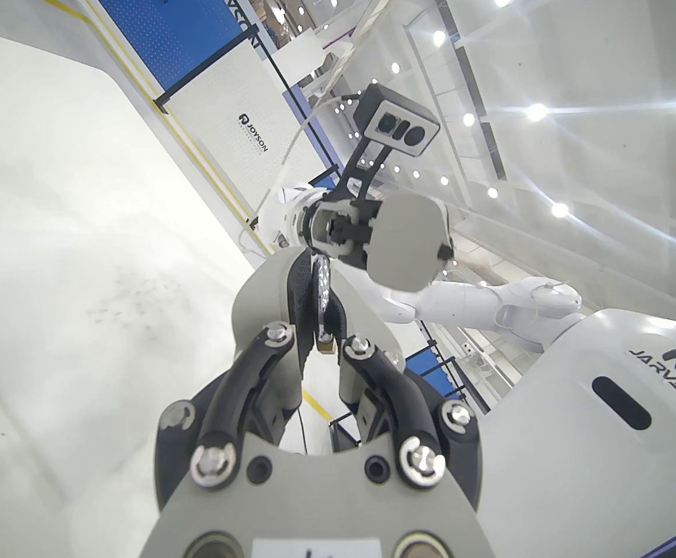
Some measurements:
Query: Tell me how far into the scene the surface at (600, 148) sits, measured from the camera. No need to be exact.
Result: 528 centimeters
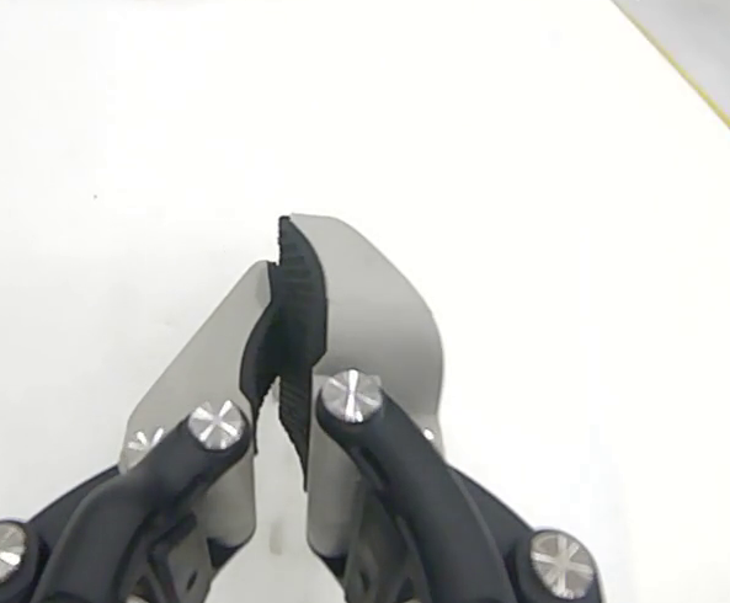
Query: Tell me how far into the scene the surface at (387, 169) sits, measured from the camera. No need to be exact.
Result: 32 centimeters
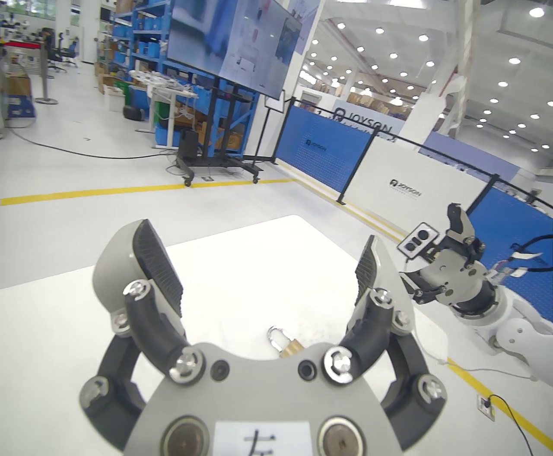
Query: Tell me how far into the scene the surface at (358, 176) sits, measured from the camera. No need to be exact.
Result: 300 centimeters
